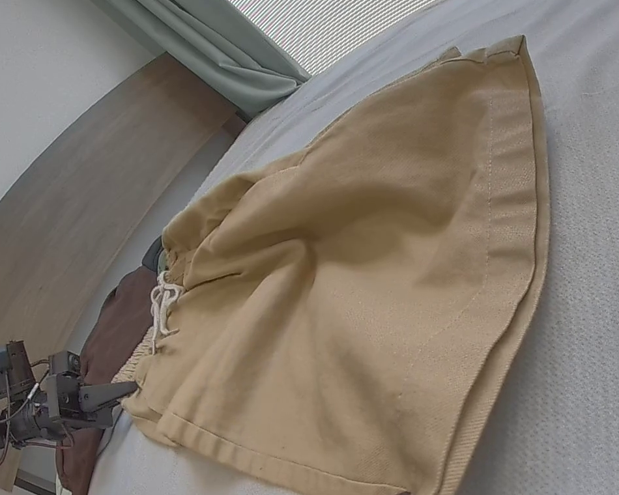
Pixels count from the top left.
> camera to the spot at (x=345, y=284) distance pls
Approximately 6.5 in.
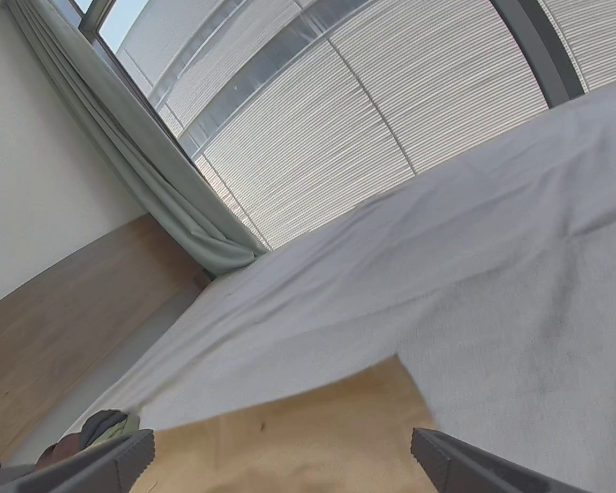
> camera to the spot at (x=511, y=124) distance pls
Approximately 32.0 in.
